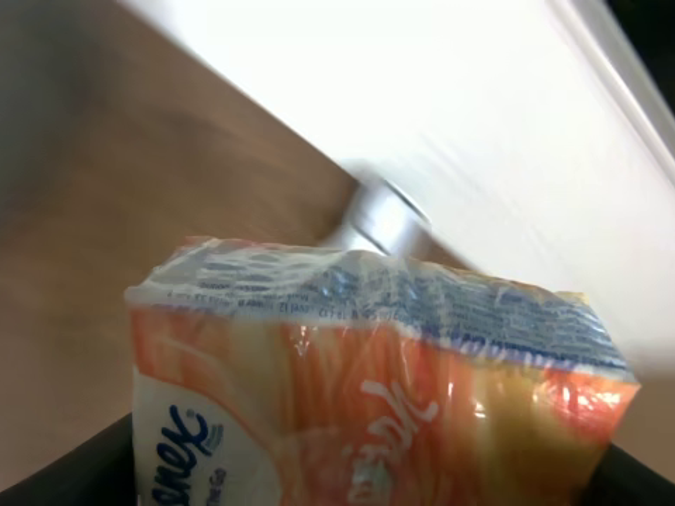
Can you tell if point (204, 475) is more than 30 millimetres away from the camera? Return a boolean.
true
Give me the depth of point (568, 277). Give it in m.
around 0.760 metres
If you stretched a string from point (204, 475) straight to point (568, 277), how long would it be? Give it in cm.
around 80.9 centimetres
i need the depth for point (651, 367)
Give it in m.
around 0.970 metres
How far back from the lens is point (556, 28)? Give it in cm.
around 42.4 centimetres
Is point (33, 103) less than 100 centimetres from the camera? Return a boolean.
true
